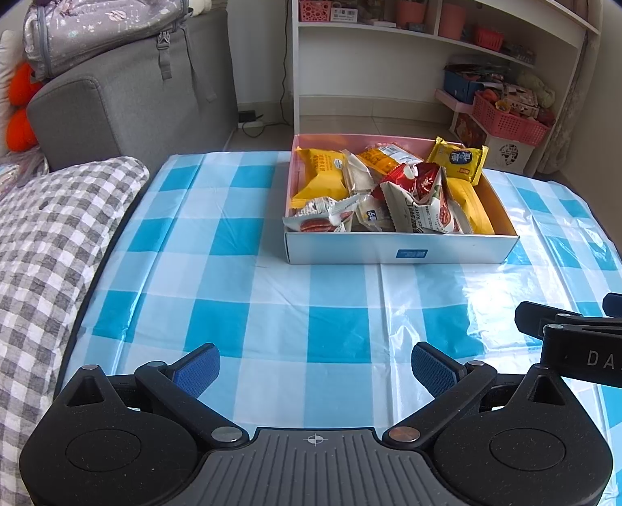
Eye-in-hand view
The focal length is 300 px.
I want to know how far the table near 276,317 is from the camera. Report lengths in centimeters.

27.3 cm from the camera.

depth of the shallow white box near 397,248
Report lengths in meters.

Roughly 0.289 m.

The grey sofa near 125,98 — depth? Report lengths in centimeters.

37.4 cm from the camera.

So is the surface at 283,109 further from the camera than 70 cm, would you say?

yes

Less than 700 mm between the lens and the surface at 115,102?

yes

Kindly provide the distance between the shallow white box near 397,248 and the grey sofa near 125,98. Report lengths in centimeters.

It comes to 46.2 cm.

